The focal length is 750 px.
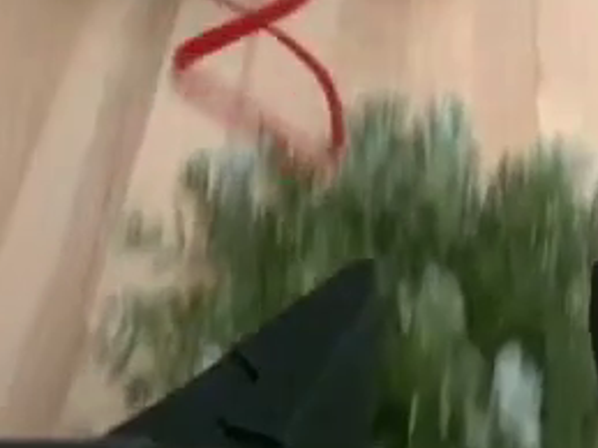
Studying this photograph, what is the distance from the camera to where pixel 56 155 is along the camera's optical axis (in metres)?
0.39

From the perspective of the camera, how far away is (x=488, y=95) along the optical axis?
0.47 m

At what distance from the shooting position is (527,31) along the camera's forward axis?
1.659 feet

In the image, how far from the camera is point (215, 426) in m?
0.06

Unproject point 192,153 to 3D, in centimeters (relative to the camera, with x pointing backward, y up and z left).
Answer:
(-40.3, 3.8, 5.4)

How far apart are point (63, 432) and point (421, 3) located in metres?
0.34

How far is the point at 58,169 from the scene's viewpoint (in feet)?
1.26

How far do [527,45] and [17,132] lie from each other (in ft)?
1.07

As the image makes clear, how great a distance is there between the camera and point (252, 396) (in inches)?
2.68

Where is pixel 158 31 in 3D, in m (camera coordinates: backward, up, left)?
(-0.433, 0.110, 0.079)

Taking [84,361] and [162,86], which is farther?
[162,86]

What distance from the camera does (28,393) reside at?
33.8cm

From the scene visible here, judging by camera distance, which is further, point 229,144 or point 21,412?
point 229,144

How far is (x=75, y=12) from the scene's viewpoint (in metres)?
0.43

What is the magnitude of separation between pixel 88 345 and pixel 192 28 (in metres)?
0.19

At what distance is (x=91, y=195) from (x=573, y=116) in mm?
307

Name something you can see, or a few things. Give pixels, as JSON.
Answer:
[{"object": "band", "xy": [273, 17]}]

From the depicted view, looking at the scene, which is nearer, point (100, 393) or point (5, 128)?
point (100, 393)
